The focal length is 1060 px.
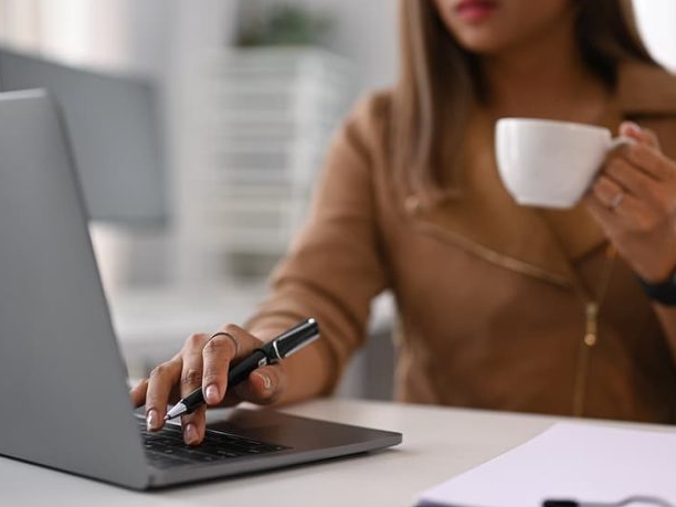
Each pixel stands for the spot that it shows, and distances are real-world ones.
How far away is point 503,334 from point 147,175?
1.29 metres

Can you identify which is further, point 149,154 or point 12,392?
point 149,154

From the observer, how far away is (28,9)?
2539 mm

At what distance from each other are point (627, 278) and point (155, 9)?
2.29 m

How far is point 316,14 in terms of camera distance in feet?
11.1

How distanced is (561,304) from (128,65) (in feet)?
6.81

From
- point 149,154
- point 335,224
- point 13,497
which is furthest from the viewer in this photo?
point 149,154

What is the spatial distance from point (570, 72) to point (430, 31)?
0.64 feet

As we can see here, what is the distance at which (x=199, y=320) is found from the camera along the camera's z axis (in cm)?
193

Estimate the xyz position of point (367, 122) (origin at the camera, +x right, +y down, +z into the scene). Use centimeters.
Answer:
(4, -17, 140)

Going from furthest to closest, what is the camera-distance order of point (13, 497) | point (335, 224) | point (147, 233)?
point (147, 233) → point (335, 224) → point (13, 497)

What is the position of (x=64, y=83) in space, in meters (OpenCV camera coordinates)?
(-0.54, -0.34, 2.10)

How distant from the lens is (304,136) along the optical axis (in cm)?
307

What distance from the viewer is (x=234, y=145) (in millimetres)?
3181

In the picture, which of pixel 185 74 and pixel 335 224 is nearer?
pixel 335 224

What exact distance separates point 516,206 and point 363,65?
2179 millimetres

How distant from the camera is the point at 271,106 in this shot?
10.2ft

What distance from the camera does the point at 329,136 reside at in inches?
128

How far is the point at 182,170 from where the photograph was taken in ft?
10.4

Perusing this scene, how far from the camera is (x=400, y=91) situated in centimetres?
142

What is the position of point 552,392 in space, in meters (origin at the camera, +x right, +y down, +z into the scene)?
(0.26, 0.17, 1.28)

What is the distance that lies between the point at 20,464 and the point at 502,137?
525 millimetres

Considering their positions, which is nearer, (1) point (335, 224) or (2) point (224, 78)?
(1) point (335, 224)
